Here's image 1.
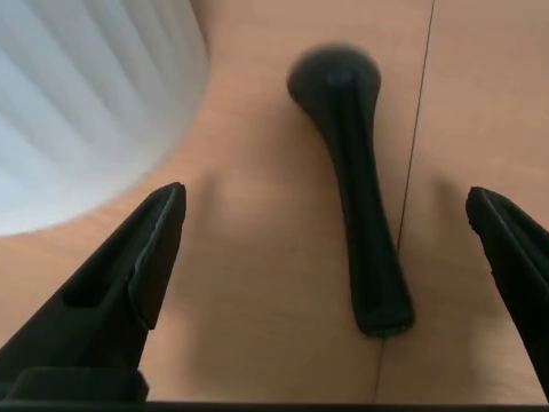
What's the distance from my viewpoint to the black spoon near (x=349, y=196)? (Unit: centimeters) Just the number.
15.7
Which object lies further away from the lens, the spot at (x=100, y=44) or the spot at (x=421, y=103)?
spot at (x=421, y=103)
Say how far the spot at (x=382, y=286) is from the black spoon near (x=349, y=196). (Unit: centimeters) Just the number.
4.0
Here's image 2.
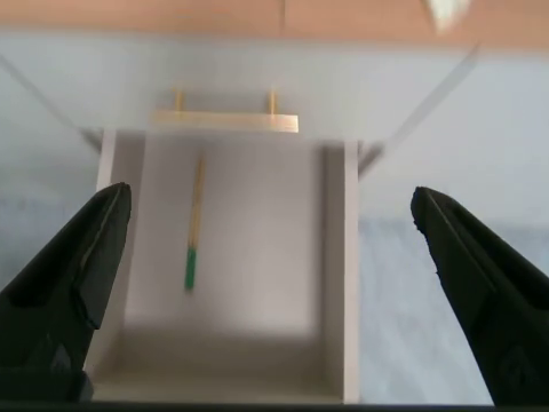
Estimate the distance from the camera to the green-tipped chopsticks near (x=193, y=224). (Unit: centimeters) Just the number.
64.2
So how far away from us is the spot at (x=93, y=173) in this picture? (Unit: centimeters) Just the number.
60.7
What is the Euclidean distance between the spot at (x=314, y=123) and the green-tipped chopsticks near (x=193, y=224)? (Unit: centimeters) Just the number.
32.0
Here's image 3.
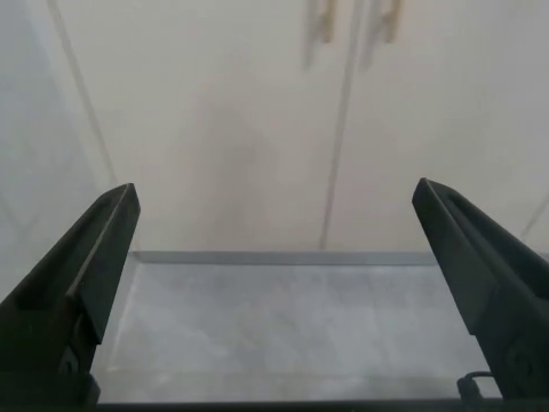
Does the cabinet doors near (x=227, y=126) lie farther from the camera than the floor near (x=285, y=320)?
no
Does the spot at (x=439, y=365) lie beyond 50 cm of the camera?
yes
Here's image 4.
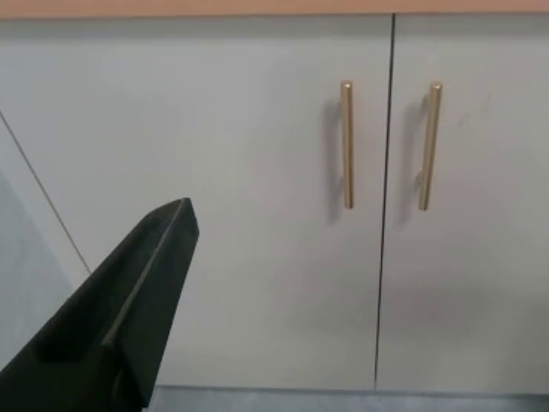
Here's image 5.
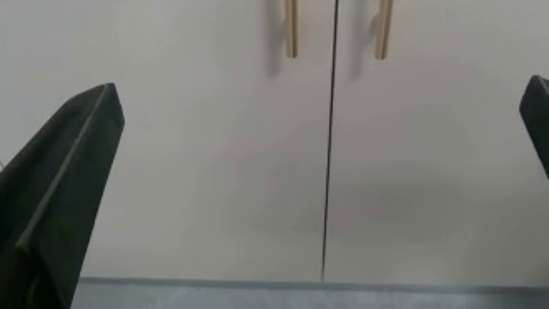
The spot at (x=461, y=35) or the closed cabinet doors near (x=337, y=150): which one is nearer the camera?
spot at (x=461, y=35)
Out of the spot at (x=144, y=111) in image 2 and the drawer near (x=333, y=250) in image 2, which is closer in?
spot at (x=144, y=111) in image 2
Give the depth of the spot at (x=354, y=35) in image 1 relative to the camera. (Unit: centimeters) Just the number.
21.4
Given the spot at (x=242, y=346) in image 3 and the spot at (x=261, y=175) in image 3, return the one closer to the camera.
spot at (x=261, y=175) in image 3
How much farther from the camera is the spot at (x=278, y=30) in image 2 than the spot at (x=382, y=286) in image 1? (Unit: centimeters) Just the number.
10.9
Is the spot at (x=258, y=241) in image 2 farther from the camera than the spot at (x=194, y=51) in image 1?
yes
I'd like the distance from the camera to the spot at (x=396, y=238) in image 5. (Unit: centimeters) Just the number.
72.8
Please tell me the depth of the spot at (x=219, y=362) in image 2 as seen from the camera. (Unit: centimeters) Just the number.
59.0
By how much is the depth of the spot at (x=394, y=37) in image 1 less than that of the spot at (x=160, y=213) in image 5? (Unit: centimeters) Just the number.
48.3
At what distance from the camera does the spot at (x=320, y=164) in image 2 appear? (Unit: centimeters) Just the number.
67.4
